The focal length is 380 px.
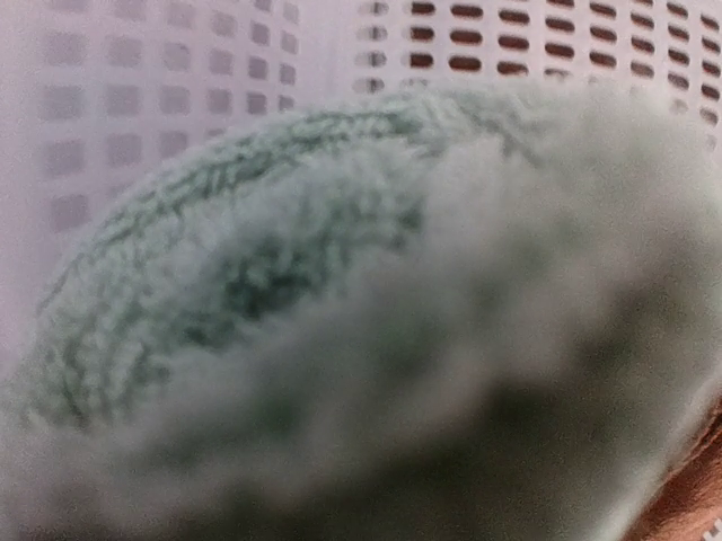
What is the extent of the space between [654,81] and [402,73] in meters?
0.09

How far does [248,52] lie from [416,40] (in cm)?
5.7

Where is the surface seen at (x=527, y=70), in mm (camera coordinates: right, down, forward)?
(53, -71, 107)

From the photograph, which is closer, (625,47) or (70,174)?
(70,174)

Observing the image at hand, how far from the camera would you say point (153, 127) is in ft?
0.23

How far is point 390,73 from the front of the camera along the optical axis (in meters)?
0.12

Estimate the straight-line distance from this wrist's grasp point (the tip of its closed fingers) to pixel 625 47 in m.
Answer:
0.16

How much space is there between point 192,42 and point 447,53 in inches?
3.16

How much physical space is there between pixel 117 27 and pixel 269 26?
51mm

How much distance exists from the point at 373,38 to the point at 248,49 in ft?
0.15

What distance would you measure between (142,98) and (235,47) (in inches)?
1.29

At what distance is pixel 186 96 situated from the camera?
0.243 ft

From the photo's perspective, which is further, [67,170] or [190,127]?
[190,127]

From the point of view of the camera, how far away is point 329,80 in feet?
0.38

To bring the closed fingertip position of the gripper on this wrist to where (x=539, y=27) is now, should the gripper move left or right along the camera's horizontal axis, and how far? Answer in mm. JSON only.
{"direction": "right", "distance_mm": 56}

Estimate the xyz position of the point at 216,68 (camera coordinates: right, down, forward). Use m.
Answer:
(-0.039, -0.054, 0.079)

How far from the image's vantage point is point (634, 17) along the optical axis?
91 millimetres

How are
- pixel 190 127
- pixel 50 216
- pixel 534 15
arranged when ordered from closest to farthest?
pixel 50 216
pixel 190 127
pixel 534 15

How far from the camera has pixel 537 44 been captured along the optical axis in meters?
0.10

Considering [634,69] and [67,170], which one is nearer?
[67,170]

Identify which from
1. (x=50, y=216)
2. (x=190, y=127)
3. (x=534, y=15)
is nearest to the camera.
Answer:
(x=50, y=216)

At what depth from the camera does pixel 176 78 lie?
7.0 cm

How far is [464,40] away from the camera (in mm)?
108

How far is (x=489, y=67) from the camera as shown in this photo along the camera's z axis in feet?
0.35

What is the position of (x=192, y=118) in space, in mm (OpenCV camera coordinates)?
(-42, -39, 78)

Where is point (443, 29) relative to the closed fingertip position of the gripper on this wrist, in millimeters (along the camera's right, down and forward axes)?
(23, -137, 13)
